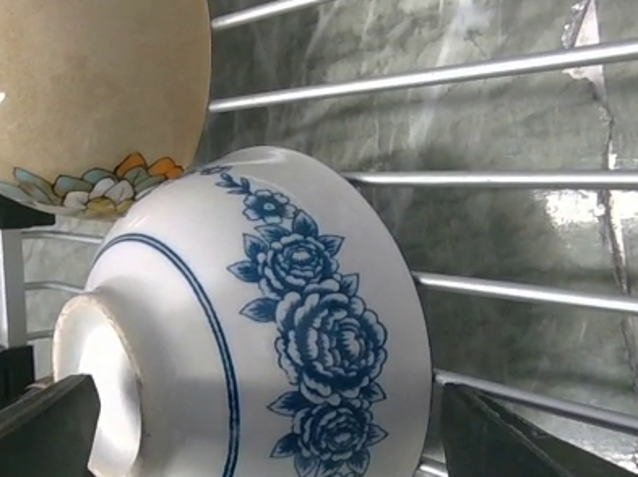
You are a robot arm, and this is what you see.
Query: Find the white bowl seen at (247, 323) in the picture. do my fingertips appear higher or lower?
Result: lower
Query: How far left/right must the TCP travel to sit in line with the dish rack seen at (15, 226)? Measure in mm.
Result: 117 millimetres to the left
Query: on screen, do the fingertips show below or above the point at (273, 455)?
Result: above
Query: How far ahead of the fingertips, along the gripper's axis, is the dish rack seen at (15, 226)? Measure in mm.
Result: 124 millimetres
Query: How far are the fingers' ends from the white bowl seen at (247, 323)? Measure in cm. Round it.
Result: 2 centimetres
